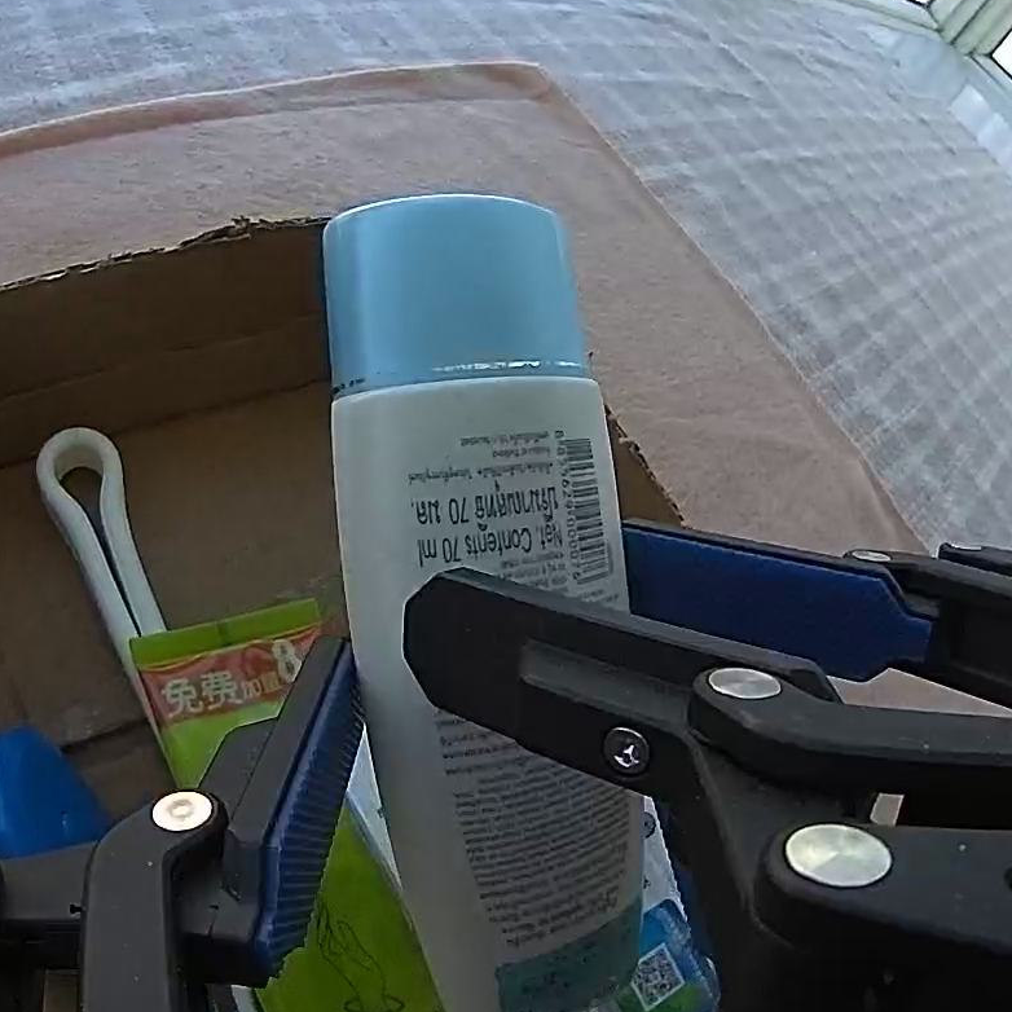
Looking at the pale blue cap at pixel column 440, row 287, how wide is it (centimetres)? 4.0 cm
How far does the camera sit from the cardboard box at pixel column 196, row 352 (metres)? 0.206 m
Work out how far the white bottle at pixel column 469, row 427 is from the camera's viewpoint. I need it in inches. 4.5 in
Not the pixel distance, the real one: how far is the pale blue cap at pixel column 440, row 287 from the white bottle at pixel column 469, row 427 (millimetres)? 22 mm
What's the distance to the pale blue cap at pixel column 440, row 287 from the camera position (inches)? 4.6 in
